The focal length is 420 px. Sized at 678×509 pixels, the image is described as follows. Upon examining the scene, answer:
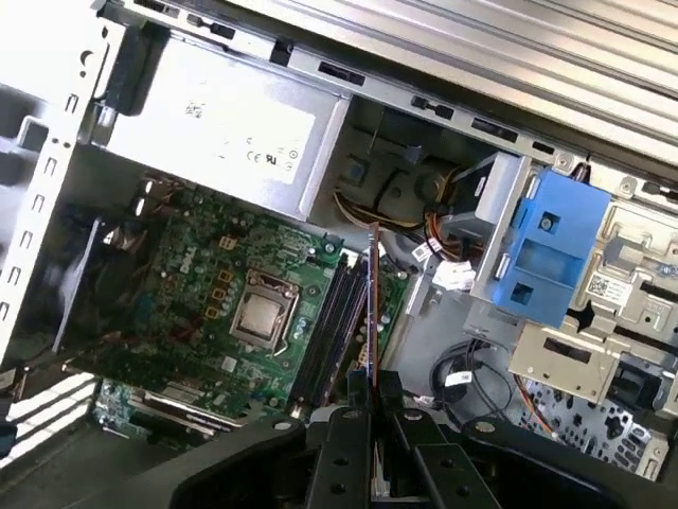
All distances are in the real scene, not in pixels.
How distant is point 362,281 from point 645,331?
0.701 feet

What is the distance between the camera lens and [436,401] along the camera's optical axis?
0.384 metres

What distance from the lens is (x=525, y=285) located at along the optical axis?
0.236 metres

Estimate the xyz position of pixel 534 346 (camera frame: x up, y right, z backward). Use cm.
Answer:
(-5.2, 11.6, -24.8)

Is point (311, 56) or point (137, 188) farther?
point (137, 188)

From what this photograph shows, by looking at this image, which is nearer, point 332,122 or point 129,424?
point 332,122

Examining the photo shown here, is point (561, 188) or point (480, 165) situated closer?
point (561, 188)

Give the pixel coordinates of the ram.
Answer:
(372, 306)

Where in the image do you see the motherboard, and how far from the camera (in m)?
(201,286), 0.398 m

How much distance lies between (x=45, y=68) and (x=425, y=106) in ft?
1.269

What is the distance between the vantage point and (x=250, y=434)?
103 mm

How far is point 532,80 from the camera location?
38.7 centimetres

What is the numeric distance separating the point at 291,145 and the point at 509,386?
1.016 feet

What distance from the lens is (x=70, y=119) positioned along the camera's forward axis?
0.235 m

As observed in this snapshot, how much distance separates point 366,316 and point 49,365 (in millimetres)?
255

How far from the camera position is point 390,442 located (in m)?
0.119

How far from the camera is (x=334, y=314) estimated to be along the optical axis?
1.277 ft

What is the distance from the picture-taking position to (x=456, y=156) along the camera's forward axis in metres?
0.344

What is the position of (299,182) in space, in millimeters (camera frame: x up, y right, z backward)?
(45, -24, -249)
